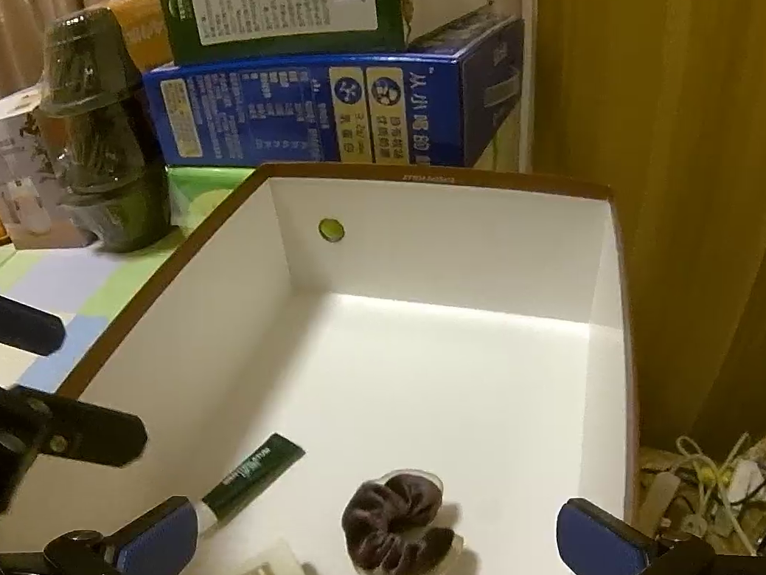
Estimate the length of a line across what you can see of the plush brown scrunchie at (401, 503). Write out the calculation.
Physical size ≈ 4.6 cm
Opposite edges: (346, 543), (433, 519)
Apparent size = sqrt((433 - 346)^2 + (543 - 519)^2) = 90 px
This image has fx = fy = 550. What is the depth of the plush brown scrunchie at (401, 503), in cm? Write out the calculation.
Depth = focal length * physical size / apparent size = 550 * 4.6 / 90 = 28.1 cm
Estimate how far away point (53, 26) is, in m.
0.382
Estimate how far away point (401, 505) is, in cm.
26.7
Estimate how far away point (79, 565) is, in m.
0.076
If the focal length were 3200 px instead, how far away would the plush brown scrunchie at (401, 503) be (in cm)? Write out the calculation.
Depth = focal length * physical size / apparent size = 3200 * 4.6 / 90 = 163.6 cm
